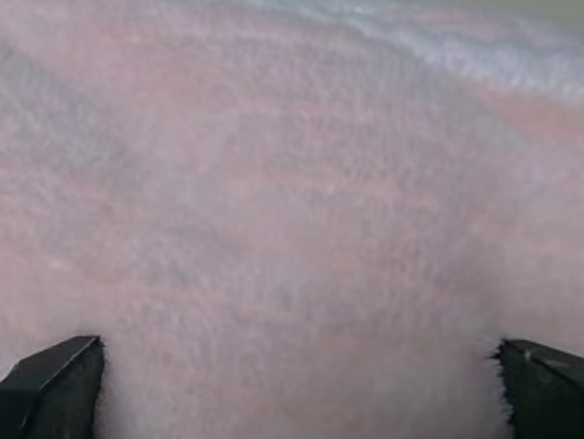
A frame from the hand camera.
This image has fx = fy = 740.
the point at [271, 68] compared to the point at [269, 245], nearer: point at [269, 245]
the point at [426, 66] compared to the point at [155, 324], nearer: point at [155, 324]
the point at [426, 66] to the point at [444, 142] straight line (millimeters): 18
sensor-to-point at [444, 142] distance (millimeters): 141
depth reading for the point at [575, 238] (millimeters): 136
